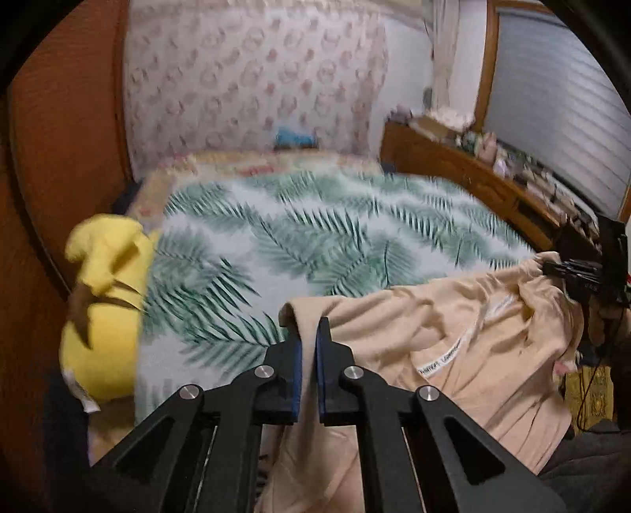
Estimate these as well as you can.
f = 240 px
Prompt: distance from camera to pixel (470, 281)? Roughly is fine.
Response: Looks like 20 cm.

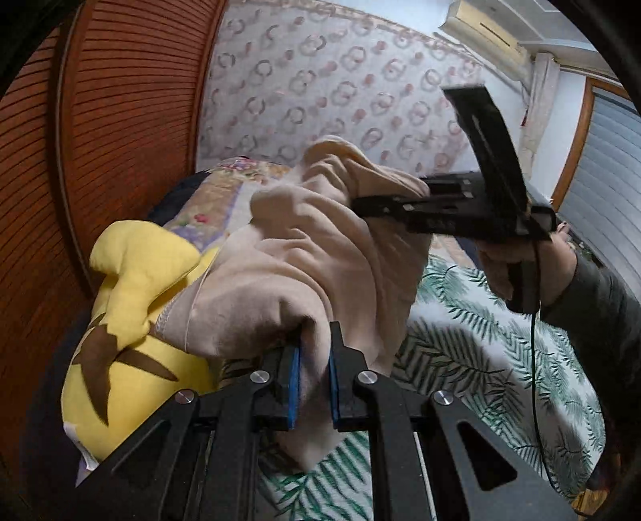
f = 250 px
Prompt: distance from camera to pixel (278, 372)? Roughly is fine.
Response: Looks like 8 cm.

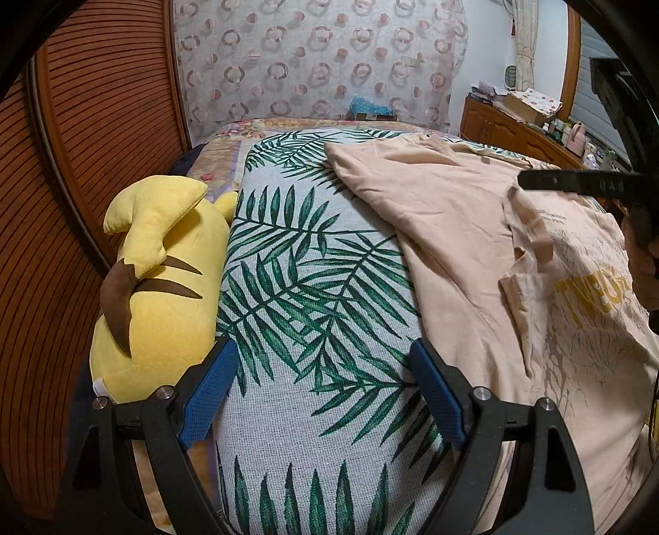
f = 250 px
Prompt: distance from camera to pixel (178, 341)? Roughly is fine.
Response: Looks like 21 cm.

